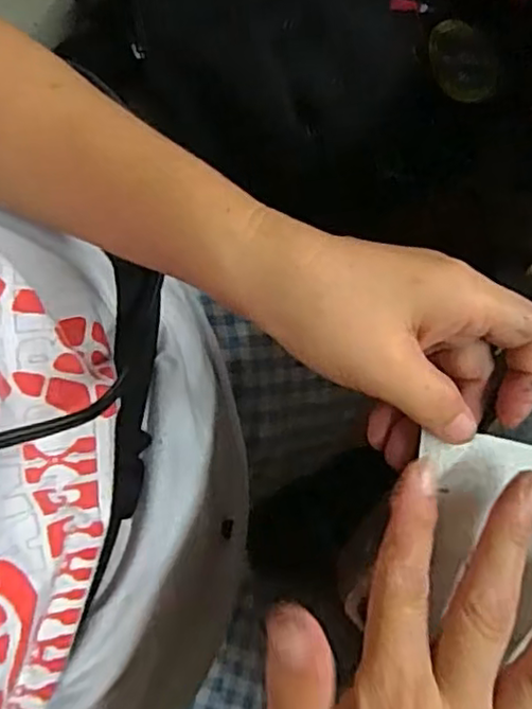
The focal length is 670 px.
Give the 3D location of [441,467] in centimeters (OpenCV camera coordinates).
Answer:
(7.2, 4.1, 27.9)

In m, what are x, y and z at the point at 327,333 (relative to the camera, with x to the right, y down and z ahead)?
(0.023, -0.011, 0.243)

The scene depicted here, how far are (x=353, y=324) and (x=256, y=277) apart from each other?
3.9 centimetres

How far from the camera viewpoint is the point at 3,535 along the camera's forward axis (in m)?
0.266

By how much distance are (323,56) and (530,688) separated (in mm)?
395

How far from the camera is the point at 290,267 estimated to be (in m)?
0.240

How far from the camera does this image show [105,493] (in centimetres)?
31.0

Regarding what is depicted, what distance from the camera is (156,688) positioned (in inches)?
14.28

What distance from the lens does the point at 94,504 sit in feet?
1.011

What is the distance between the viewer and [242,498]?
408 millimetres

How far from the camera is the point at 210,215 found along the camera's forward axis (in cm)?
24.9

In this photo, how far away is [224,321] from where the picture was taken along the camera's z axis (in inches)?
17.58

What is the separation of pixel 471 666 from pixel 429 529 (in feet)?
0.145

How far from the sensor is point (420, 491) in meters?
0.272

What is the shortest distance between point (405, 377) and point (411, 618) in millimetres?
83

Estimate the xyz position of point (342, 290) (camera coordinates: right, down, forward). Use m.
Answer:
(0.028, -0.025, 0.238)
